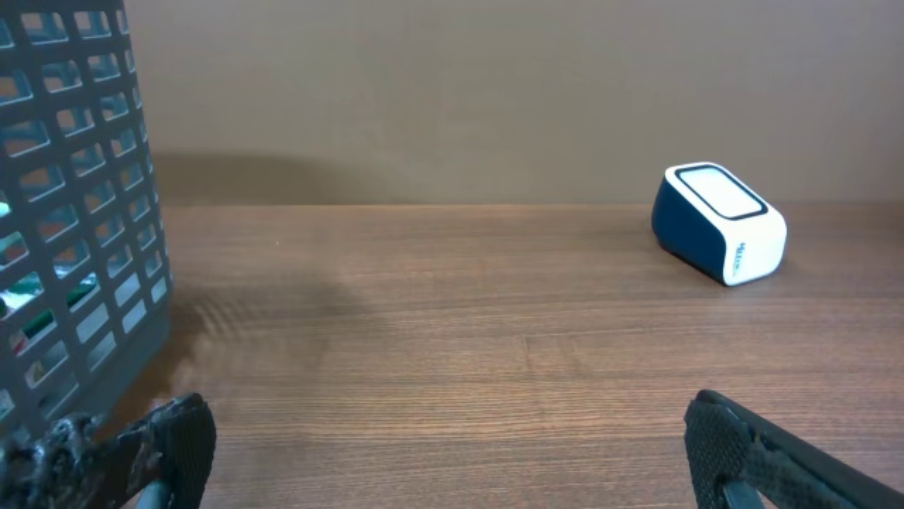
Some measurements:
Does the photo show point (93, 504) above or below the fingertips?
below

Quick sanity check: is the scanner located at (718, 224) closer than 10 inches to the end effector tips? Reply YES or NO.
NO

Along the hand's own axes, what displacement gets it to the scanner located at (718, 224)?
right by 10.0 inches, down by 3.6 inches, forward by 13.1 inches

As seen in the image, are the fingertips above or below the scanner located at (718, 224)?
below

